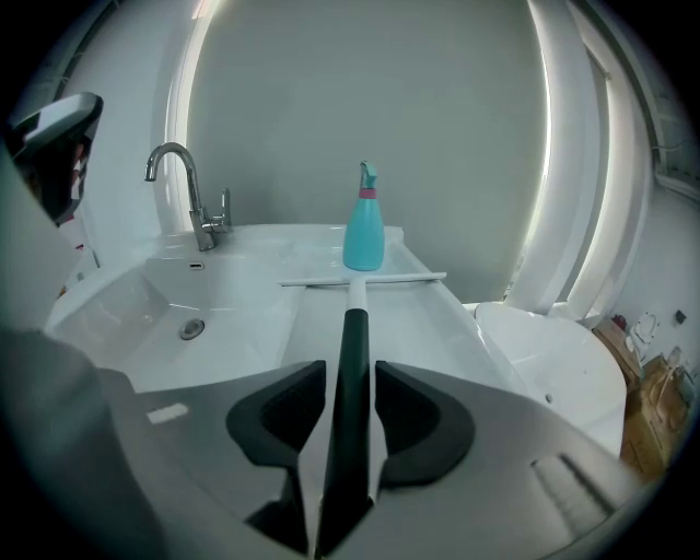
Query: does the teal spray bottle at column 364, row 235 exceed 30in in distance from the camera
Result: no
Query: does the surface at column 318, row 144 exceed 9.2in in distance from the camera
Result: yes
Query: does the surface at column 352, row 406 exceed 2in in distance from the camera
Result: yes
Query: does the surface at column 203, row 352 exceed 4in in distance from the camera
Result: yes
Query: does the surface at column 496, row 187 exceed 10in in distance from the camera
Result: yes
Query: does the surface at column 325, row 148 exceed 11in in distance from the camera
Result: yes
